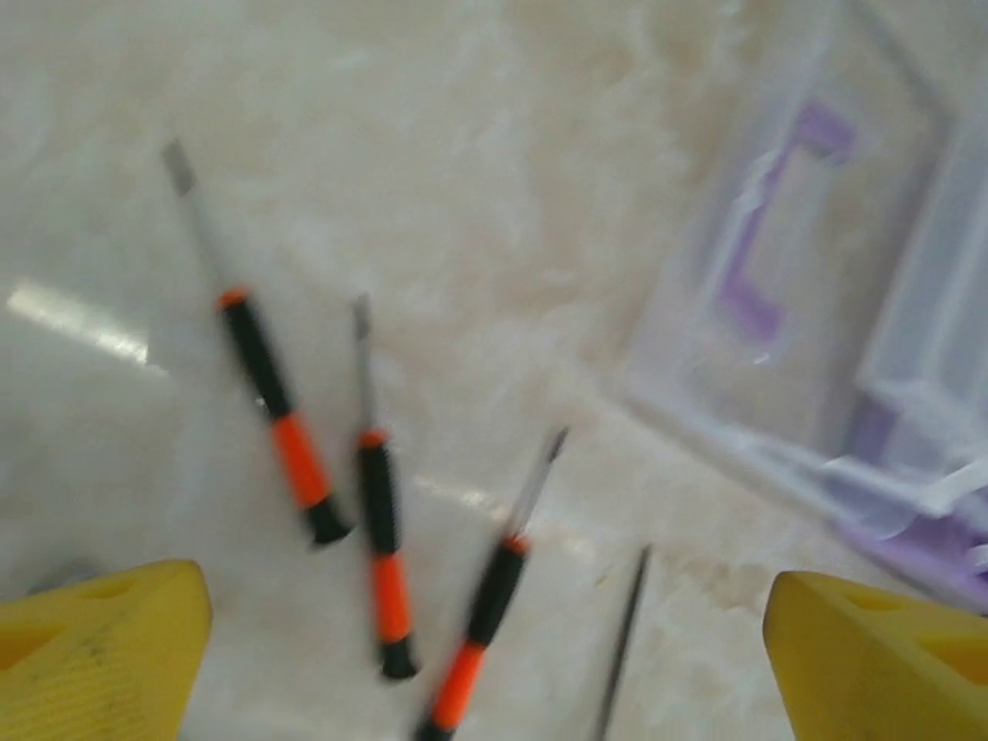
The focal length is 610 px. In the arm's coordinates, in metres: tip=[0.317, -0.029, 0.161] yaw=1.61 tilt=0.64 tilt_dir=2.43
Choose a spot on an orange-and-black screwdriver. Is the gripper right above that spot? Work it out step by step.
Orange-and-black screwdriver: at (311, 479)
Where the gripper would land: (317, 470)
Error right in the image ≈ -0.002 m
Error up in the image ≈ -0.003 m
Image right, in the arm's axes = (cos(yaw), sin(yaw)) = (cos(1.61), sin(1.61)) = (-0.039, 0.999)
Image up, in the arm's axes = (-sin(yaw), cos(yaw)) = (-0.999, -0.039)
Move = error right · image right + error up · image up = -0.002 · (-0.039, 0.999) + (-0.003) · (-0.999, -0.039) = (0.003, -0.002) m
New position = tip + move = (0.317, -0.029) + (0.003, -0.002) = (0.320, -0.031) m
Distance to move = √(0.003² + (-0.002)²) = 0.004 m
Lined up (within 0.02 m)? 0.004 < 0.02, so yes
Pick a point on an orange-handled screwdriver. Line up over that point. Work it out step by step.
Orange-handled screwdriver: at (378, 497)
Where the gripper would land: (317, 470)
Error right in the image ≈ 0.023 m
Error up in the image ≈ -0.011 m
Image right, in the arm's axes = (cos(yaw), sin(yaw)) = (cos(1.61), sin(1.61)) = (-0.039, 0.999)
Image up, in the arm's axes = (-sin(yaw), cos(yaw)) = (-0.999, -0.039)
Move = error right · image right + error up · image up = 0.023 · (-0.039, 0.999) + (-0.011) · (-0.999, -0.039) = (0.010, 0.023) m
New position = tip + move = (0.317, -0.029) + (0.010, 0.023) = (0.327, -0.006) m
Distance to move = √(0.010² + 0.023²) = 0.025 m
Lined up before the move (within 0.02 m)? 0.025 ≥ 0.02, so no
